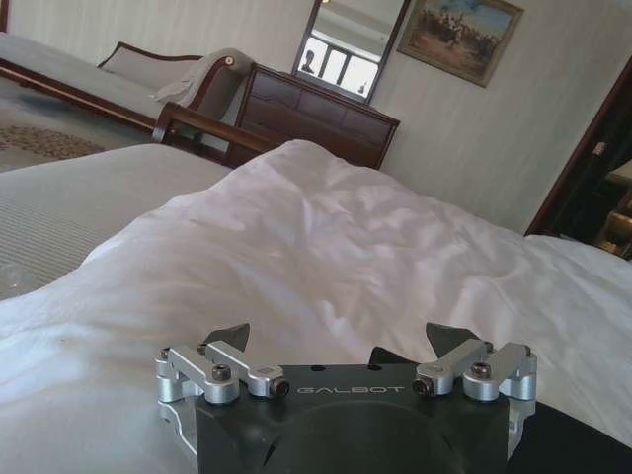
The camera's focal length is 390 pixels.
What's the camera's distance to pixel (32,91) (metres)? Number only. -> 3.11
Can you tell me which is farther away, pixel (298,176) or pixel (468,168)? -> pixel (468,168)
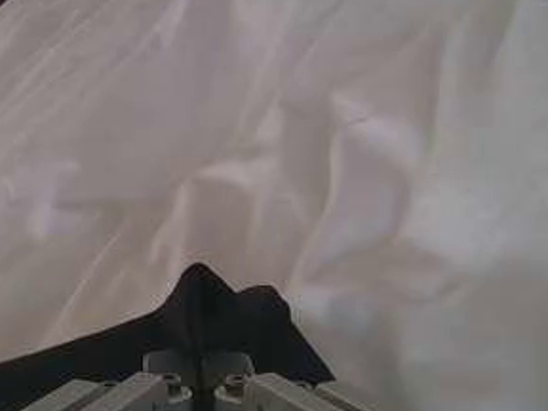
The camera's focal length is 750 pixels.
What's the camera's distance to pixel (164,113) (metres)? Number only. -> 0.53
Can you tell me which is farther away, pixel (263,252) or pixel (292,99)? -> pixel (292,99)
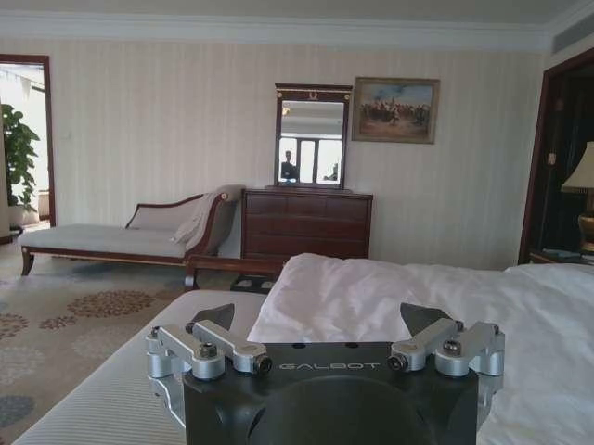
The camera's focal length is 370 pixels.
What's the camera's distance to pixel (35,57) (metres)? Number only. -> 3.57
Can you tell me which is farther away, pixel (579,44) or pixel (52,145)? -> pixel (52,145)
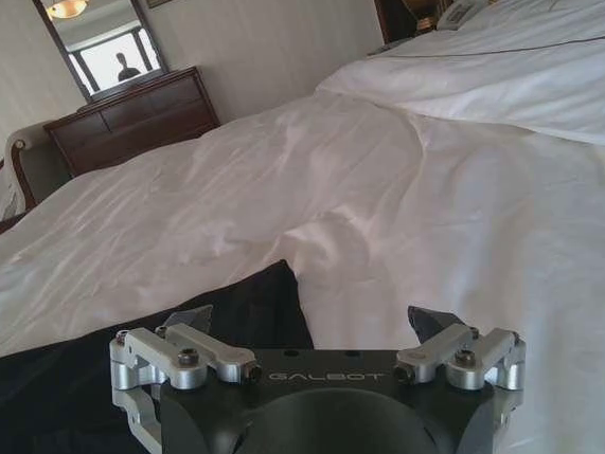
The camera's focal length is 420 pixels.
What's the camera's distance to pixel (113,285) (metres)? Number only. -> 0.60
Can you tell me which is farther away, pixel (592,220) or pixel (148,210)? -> pixel (148,210)
